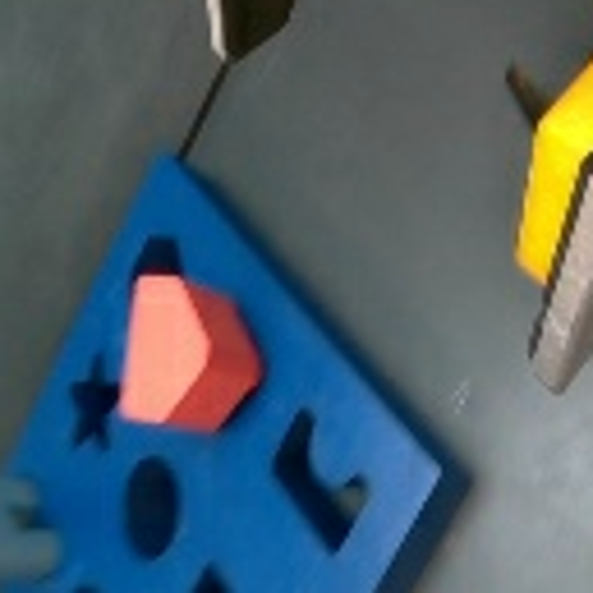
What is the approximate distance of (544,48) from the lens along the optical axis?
372 mm

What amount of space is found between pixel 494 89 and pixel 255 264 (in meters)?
0.147

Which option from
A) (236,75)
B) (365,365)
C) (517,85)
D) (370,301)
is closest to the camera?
(517,85)

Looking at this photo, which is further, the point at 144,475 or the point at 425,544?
the point at 144,475

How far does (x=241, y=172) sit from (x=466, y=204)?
0.506 feet

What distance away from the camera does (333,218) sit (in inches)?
16.79

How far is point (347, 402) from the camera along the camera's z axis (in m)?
0.347

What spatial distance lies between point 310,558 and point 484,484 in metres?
0.092

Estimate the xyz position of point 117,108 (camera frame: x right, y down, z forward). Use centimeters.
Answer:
(-11.6, -9.2, 47.7)

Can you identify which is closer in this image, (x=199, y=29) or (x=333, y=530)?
(x=333, y=530)

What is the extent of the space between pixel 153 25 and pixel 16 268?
0.153 meters

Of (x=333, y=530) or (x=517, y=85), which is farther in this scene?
(x=333, y=530)

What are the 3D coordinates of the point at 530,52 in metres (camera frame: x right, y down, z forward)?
(0.125, -0.097, 0.376)

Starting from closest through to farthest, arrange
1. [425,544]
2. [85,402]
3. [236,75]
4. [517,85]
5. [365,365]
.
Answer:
[517,85] → [425,544] → [365,365] → [85,402] → [236,75]

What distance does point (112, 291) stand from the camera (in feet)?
1.452

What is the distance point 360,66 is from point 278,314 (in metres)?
0.133

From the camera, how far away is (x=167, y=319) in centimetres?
34.8

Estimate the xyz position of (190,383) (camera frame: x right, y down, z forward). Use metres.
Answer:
(-0.048, 0.030, 0.335)

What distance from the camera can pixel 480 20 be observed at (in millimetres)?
395

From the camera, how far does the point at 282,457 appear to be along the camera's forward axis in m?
0.371

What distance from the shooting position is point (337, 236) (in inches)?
16.65

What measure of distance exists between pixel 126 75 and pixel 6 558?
0.759ft

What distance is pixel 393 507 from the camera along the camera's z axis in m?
0.327
